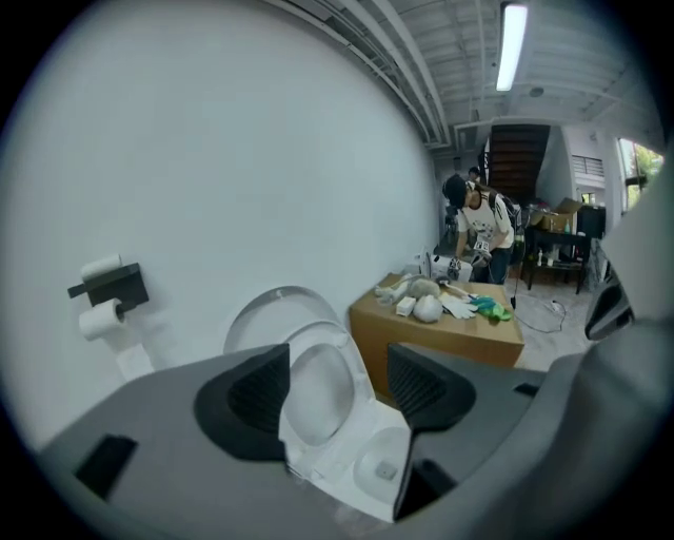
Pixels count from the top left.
For this image, determine the depth of the surface at 427,154. Give it in metres.

2.492 metres.

For this image, determine the depth of the seat at 318,389. Give it in metres.

0.396 metres.

For this image, determine the depth of the surface at 282,218. Give it in metres.

0.521 metres.

